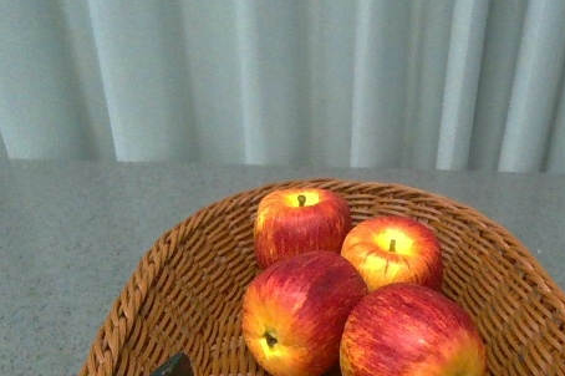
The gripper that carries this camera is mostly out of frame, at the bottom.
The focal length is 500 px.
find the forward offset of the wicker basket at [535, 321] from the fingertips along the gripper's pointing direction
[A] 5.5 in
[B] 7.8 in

A

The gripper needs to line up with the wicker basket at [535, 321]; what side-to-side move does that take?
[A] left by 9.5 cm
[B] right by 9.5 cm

B

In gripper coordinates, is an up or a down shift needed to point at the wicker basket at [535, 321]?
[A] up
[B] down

B

